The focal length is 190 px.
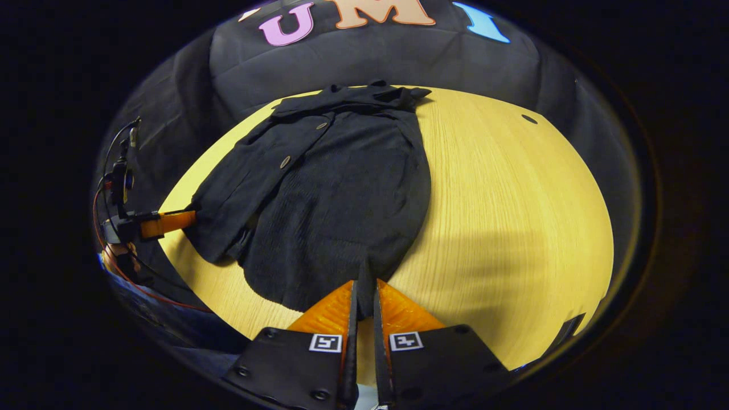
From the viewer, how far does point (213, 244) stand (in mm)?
167

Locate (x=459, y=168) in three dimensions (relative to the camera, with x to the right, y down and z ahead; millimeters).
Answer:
(114, -70, 184)

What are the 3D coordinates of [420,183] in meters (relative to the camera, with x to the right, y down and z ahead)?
(0.058, -0.043, 0.168)

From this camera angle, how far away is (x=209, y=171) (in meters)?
0.299

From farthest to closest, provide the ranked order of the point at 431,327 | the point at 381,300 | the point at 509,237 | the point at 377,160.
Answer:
the point at 377,160, the point at 509,237, the point at 381,300, the point at 431,327

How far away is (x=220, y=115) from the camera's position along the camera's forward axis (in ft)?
2.224

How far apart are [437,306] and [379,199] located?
0.113 metres

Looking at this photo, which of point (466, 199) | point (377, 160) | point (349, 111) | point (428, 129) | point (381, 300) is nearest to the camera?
point (381, 300)

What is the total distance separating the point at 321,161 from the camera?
0.681 ft

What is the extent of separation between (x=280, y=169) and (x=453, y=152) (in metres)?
0.213

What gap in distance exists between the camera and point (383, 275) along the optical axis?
0.132m

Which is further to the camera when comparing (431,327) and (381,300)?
(381,300)

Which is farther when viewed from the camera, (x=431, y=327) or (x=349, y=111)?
(x=349, y=111)

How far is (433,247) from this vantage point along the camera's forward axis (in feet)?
0.455

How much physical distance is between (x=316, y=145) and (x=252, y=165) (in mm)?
106

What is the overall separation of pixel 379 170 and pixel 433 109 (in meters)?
0.256

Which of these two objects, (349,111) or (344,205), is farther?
(349,111)

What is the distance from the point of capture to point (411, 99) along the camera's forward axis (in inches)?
10.25

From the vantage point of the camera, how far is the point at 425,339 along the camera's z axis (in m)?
0.060

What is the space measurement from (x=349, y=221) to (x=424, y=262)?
0.071m

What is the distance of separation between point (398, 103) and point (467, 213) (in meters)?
0.243

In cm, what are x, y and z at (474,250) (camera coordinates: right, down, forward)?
(9.2, 2.5, 13.0)

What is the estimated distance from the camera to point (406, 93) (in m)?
0.248
